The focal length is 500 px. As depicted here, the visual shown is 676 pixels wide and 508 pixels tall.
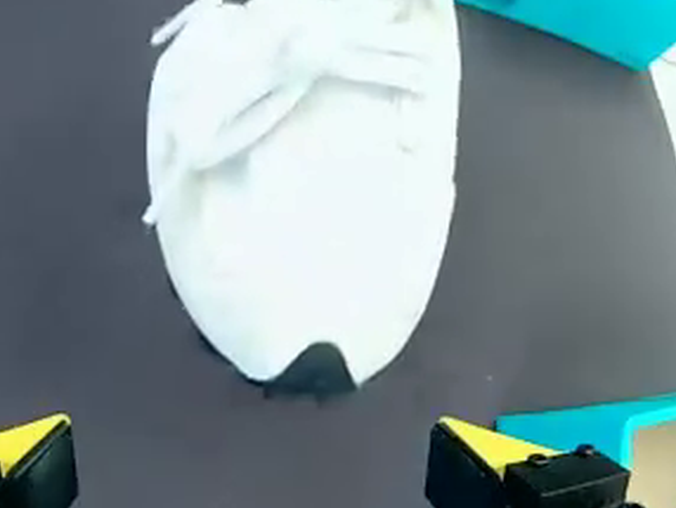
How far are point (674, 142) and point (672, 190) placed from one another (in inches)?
3.23

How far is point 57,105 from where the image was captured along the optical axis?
32.9 cm

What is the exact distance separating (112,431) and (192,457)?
56 millimetres

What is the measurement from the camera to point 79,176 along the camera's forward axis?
32.2 centimetres

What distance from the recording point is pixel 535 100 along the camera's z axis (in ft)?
1.547

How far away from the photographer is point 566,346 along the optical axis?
40.9 centimetres

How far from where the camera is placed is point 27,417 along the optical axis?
0.272 m

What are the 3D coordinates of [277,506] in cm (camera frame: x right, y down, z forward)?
(-3.6, 17.3, 30.9)

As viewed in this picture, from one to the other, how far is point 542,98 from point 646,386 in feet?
1.035

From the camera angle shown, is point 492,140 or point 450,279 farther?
point 492,140

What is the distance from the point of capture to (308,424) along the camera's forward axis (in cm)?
32.9

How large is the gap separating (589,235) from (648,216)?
11.7 centimetres

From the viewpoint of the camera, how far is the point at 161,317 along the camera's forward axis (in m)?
0.317

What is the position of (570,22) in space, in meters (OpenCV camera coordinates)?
(0.278, -0.258, 0.485)

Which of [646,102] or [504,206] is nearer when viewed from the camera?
[504,206]

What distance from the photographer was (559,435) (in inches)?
11.88

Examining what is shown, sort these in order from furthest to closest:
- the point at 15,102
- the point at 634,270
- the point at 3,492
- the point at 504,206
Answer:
1. the point at 634,270
2. the point at 504,206
3. the point at 15,102
4. the point at 3,492

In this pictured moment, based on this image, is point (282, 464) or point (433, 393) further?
point (433, 393)

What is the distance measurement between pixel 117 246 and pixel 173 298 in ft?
0.178

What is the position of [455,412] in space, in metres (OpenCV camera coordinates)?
(0.093, 0.120, 0.364)

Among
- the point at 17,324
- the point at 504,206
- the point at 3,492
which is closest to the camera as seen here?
the point at 3,492

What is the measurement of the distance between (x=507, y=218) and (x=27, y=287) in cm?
38.6

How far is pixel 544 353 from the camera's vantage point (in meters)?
0.401
